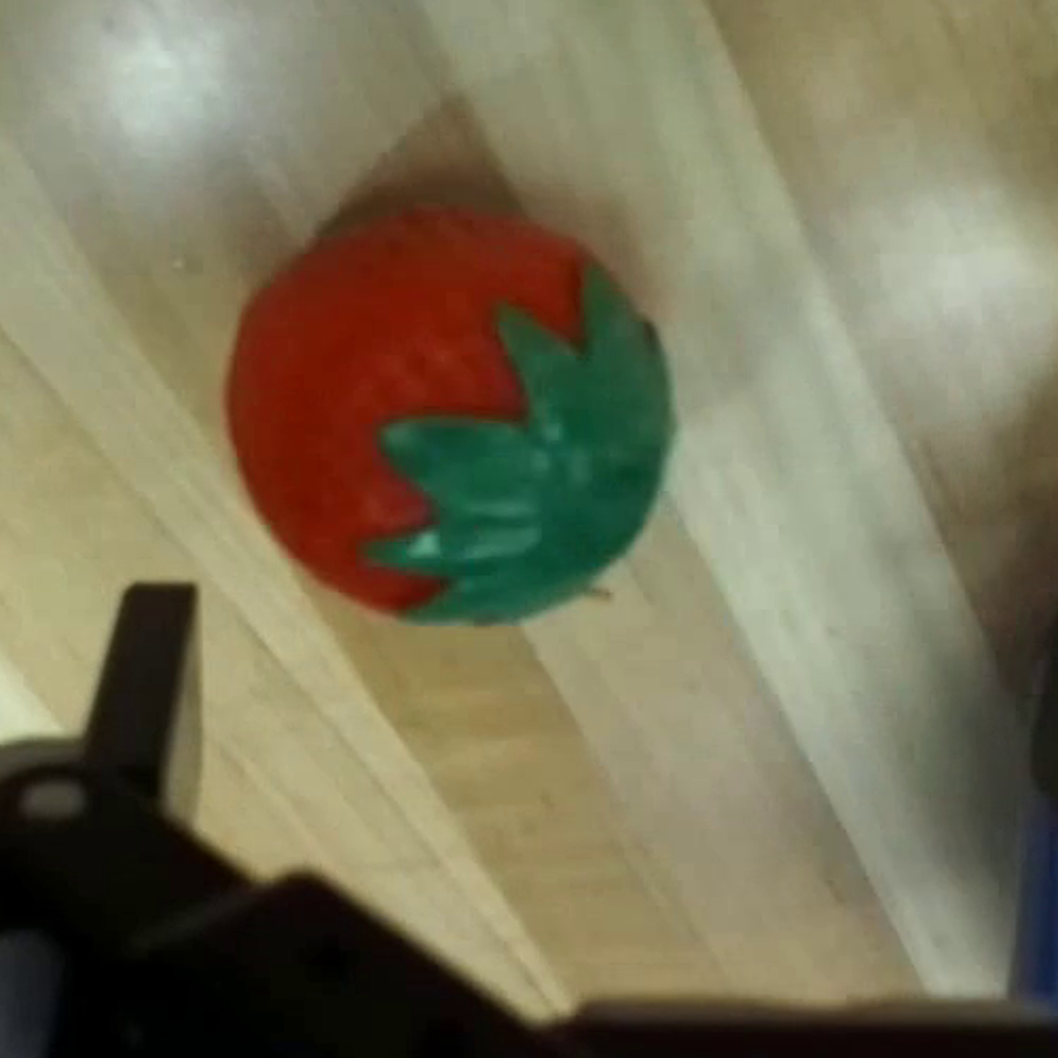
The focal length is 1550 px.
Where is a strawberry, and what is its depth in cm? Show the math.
Pixel: (447, 381)
Endpoints: (229, 414), (671, 414)
Size in the image = 671 - 229 = 442 px
Physical size ~ 4.6 cm
Depth = focal length * physical size / size in the image = 1550 * 4.6 / 442 = 16.1 cm
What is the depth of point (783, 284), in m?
0.17
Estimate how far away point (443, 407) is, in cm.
15.1
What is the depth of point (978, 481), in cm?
17.5
